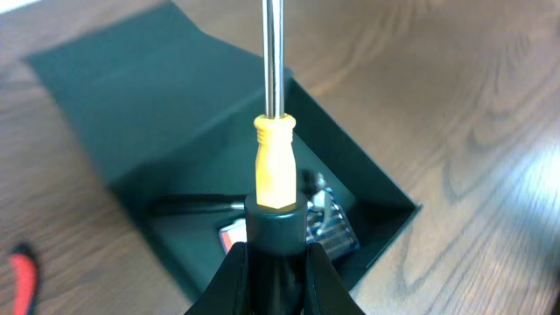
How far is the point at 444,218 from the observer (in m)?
0.347

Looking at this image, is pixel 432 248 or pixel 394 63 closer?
pixel 432 248

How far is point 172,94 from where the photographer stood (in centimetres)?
34.8

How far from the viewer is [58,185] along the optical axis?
28.9 cm

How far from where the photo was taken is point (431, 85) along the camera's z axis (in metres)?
0.433

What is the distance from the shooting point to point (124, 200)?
0.292 meters

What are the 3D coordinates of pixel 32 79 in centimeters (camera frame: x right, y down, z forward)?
(-29.2, -9.2, 32.9)

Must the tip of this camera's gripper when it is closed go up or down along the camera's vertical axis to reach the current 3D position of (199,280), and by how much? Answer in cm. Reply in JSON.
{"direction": "down", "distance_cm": 8.5}

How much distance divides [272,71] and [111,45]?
387 mm

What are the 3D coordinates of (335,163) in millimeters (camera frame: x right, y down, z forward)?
(60, 6, 321)

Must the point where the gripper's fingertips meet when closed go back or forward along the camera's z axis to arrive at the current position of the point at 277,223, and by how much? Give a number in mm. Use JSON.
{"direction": "back", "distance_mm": 23}

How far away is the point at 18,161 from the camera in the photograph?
0.956ft

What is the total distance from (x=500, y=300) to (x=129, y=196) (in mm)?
424

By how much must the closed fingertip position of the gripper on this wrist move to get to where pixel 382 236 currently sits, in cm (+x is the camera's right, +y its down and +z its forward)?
(9.5, 4.0, 16.9)

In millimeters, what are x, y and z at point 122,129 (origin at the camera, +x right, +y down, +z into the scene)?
(-181, -32, 321)

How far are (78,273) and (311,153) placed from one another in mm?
265

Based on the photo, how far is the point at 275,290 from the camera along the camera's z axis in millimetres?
75

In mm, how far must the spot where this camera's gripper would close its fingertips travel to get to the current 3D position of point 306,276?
27

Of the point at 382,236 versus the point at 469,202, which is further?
the point at 469,202

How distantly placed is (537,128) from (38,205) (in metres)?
0.663

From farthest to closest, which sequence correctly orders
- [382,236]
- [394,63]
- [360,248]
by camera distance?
[394,63]
[360,248]
[382,236]

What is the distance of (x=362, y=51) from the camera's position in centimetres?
43.7

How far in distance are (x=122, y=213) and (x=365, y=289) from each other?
0.265 meters

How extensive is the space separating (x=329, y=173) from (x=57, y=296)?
29.1cm

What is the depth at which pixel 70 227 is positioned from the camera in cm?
27.6

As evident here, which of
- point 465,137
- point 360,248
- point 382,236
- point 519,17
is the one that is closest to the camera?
point 382,236

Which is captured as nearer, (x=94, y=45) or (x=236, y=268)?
(x=236, y=268)
